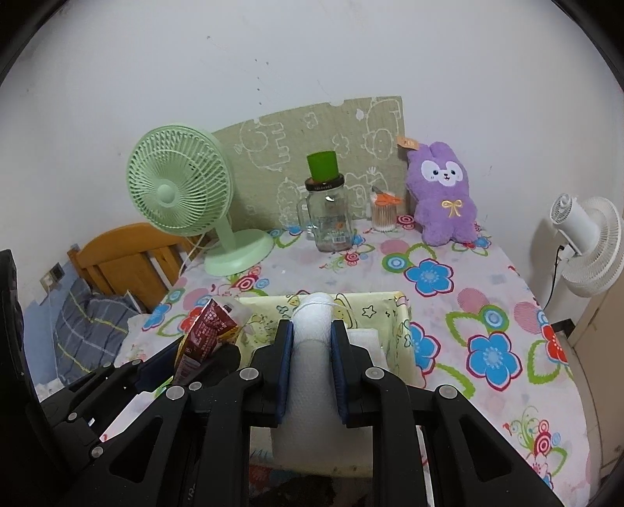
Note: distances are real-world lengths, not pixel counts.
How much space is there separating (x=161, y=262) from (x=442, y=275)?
0.794m

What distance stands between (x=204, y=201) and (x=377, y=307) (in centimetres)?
30.5

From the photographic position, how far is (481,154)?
0.411 meters

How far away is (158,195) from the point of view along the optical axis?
0.327m

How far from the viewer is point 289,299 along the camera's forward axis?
0.232 m

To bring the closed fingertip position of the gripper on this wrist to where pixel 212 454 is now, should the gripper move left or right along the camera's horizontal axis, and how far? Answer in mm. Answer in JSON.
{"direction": "left", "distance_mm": 25}

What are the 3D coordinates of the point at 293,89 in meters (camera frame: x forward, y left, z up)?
(0.403, 0.036, 0.372)

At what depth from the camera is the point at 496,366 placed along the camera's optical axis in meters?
0.198

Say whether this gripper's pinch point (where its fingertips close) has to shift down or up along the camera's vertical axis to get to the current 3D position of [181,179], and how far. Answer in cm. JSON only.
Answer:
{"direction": "up", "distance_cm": 17.3}

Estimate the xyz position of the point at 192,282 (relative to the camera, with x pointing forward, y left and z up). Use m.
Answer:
(0.484, 0.259, -0.033)

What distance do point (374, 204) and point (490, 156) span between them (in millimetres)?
336

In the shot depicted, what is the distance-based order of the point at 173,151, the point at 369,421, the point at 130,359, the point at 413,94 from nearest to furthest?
1. the point at 369,421
2. the point at 173,151
3. the point at 130,359
4. the point at 413,94

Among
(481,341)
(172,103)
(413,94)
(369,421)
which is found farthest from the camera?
(172,103)

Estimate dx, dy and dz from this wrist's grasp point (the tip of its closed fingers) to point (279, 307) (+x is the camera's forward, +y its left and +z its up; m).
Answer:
(0.108, 0.032, -0.004)

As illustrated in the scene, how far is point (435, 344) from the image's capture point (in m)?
0.251

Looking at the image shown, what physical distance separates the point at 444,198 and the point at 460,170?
0.281 feet

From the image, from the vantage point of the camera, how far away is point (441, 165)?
0.387 meters

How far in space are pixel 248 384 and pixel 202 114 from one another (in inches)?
23.44

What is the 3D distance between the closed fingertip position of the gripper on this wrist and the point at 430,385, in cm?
17.8

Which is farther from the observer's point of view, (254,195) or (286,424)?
(254,195)

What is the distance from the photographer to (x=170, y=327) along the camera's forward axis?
1.223 feet

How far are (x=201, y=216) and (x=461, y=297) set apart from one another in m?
0.431

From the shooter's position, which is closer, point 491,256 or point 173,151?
point 173,151

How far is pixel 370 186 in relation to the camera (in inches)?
20.22

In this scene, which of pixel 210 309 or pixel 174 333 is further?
pixel 174 333

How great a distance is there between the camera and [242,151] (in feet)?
1.635

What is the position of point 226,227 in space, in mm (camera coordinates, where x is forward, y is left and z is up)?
(489, 181, 85)
